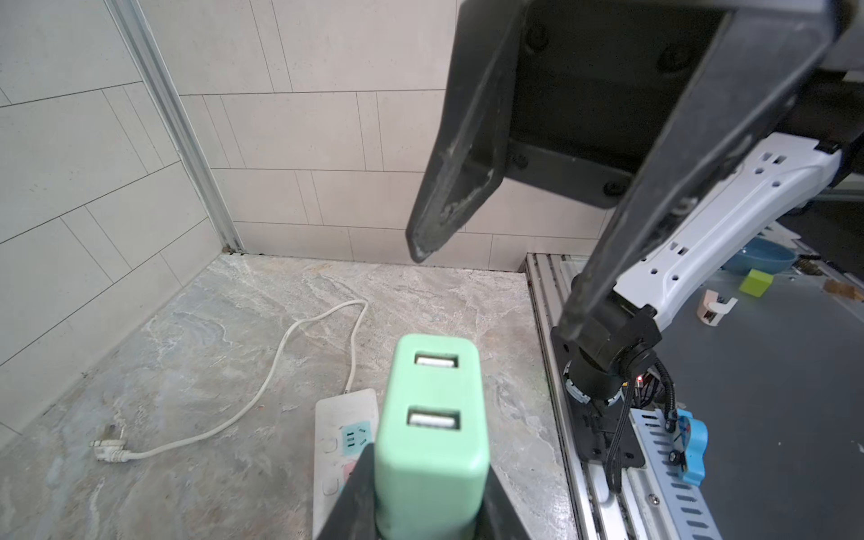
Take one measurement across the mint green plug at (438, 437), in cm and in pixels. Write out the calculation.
Real size ≈ 2.5 cm
Edge pixels: (376, 437), (488, 437)
Size in pixels = 488 − 376 = 112 px
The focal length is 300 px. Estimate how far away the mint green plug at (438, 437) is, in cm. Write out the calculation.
Depth = focal length × real size / size in pixels = 300 × 2.5 / 112 = 6.7 cm
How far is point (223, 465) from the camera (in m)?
0.360
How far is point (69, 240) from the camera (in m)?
0.455
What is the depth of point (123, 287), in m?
0.532
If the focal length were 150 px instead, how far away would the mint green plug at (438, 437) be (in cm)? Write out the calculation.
Depth = focal length × real size / size in pixels = 150 × 2.5 / 112 = 3.3 cm
